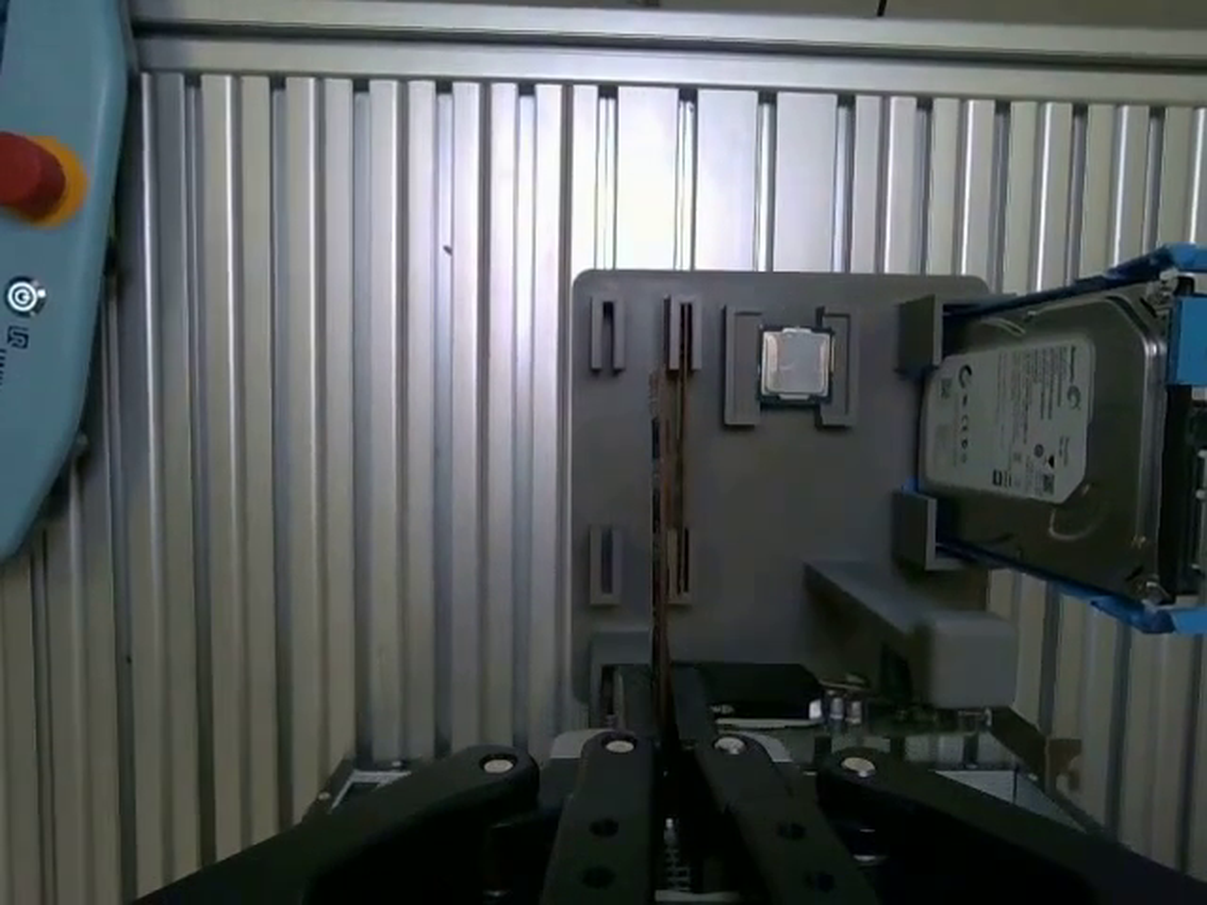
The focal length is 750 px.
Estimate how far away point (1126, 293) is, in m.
0.24
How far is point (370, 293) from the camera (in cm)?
36.3
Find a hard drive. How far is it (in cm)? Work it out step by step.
Position in the image: (1058, 438)
Edge pixels: (1062, 295), (1062, 579)
Span in the image = 579 - 295 = 284 px
Physical span ≈ 10.2 cm
Distance from the camera = focal length · physical span / span in the image = 750 · 10.2 / 284 = 26.9 cm
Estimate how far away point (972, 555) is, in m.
0.32
